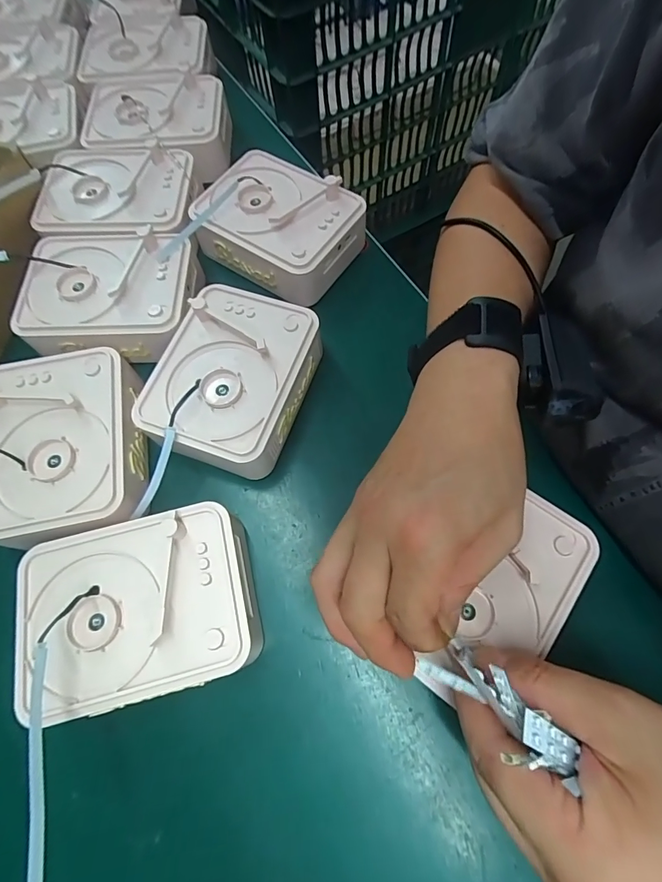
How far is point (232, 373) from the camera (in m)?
0.282
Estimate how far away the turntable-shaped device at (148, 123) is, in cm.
40.0
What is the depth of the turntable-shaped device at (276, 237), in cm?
35.0
